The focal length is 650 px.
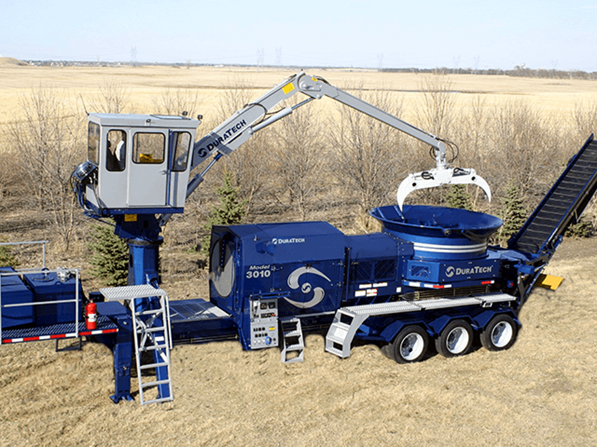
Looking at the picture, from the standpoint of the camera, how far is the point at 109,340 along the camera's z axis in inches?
413

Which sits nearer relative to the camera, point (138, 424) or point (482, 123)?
point (138, 424)

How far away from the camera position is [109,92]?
2085 centimetres

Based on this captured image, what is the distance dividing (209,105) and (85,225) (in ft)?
140

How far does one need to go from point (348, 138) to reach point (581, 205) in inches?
432

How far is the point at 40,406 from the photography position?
32.6ft

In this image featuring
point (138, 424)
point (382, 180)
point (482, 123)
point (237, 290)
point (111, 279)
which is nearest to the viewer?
point (138, 424)

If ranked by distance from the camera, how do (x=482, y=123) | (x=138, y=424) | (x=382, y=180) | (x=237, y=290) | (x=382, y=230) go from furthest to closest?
(x=482, y=123)
(x=382, y=180)
(x=382, y=230)
(x=237, y=290)
(x=138, y=424)

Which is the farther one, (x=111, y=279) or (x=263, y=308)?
(x=111, y=279)

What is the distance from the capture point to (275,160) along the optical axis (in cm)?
2484

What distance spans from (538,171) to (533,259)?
15.6 metres

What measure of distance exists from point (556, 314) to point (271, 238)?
25.7ft

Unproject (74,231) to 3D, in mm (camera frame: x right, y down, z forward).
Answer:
(-7139, 268, 20477)

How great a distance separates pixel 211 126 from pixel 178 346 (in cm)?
1690

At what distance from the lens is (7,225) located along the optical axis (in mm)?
23140

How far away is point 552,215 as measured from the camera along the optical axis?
1446cm

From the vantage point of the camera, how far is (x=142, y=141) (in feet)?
34.3

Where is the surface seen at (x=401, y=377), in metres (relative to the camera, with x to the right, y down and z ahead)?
(1.85, 2.76, 11.66)

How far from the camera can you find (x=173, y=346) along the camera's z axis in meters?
10.5

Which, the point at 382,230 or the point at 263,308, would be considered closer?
the point at 263,308

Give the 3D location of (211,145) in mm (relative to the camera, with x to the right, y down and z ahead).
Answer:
(-1600, -1439, 11884)

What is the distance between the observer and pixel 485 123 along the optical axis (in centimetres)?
2792

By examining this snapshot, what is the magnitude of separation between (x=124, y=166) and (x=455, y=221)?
293 inches
